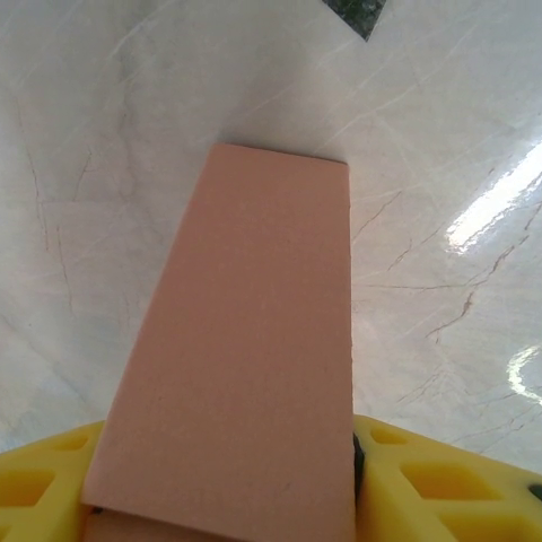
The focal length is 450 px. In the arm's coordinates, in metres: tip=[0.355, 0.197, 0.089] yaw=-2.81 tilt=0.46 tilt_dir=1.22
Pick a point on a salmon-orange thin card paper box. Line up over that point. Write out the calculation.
Salmon-orange thin card paper box: at (226, 440)
Where the gripper would land: (295, 211)
Gap right in the picture ≈ 0.003 m
Gap up in the picture ≈ 0.024 m, ignoring height (the point only appears below the landing spot because of the viewpoint)
Picture right, in the arm's axes = (cos(yaw), sin(yaw)) = (cos(-2.81), sin(-2.81)) = (-0.946, -0.326)
Picture up, in the arm's axes = (-sin(yaw), cos(yaw)) = (0.326, -0.946)
Move = gap right · picture right + gap up · picture up = 0.003 · (-0.946, -0.326) + 0.024 · (0.326, -0.946) = (0.005, -0.024) m
New position = tip + move = (0.355, 0.197) + (0.005, -0.024) = (0.360, 0.173) m
Length of the move = √(0.005² + (-0.024)²) = 0.025 m
Lined up to begin with (within 0.02 m)? 0.025 ≥ 0.02, so no
